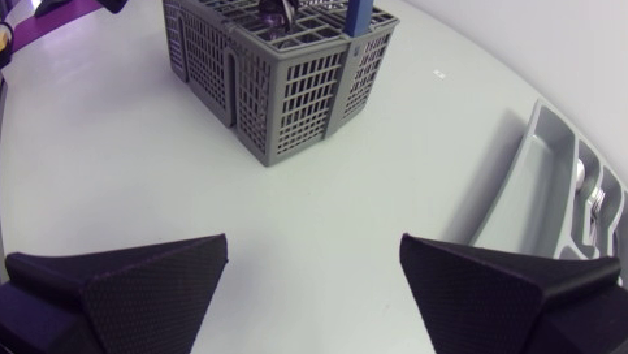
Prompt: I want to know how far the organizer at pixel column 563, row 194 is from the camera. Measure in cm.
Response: 25.7 cm or so.

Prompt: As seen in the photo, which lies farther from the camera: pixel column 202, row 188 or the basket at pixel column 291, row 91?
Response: Pixel column 202, row 188 is farther.

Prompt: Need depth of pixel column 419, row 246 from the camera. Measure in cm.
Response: 9.0 cm, roughly.

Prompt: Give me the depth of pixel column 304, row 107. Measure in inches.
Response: About 8.9 in from the camera.

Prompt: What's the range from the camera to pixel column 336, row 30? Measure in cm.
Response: Close to 19.5 cm.

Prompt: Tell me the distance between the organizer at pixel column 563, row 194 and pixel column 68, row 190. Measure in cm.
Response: Best guess: 53.2 cm.

